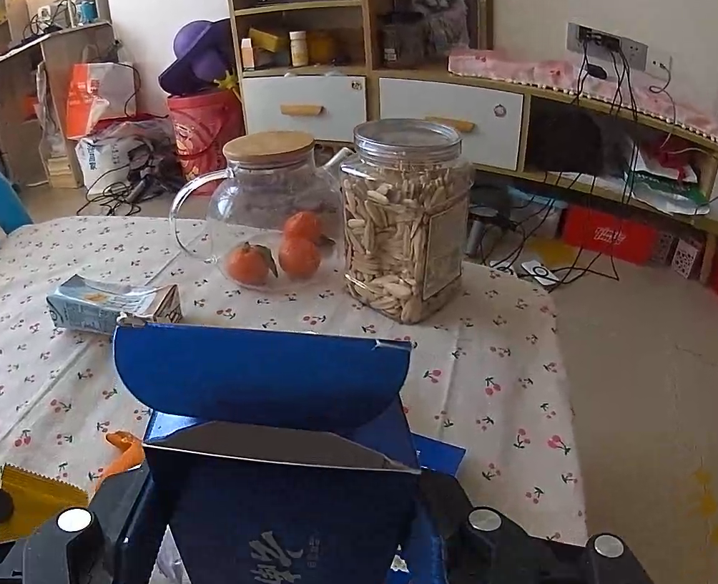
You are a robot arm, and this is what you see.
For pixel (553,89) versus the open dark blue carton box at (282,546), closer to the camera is the open dark blue carton box at (282,546).
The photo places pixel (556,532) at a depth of 22.2 centimetres.
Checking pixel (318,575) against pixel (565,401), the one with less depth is pixel (318,575).
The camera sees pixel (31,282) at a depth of 41.9 centimetres.
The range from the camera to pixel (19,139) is 168.8 centimetres.
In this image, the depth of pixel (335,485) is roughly 8.5 centimetres.
